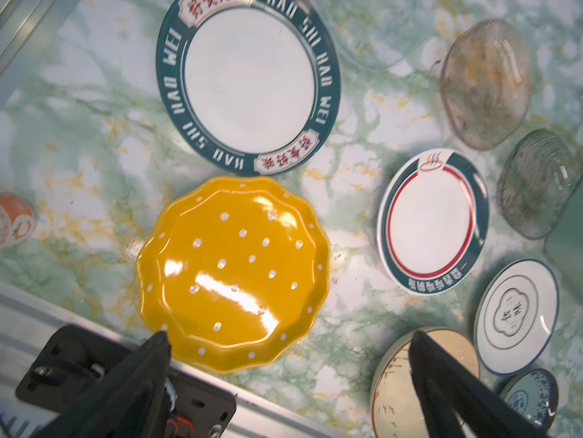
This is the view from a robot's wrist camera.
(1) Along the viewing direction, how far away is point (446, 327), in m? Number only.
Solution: 0.39
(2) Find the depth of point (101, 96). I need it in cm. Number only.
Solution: 22
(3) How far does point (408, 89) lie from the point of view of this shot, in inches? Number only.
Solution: 12
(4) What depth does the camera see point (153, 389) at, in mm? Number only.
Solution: 88
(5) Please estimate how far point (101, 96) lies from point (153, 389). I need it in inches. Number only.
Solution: 10
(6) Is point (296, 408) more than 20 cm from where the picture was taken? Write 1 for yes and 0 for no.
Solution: 1
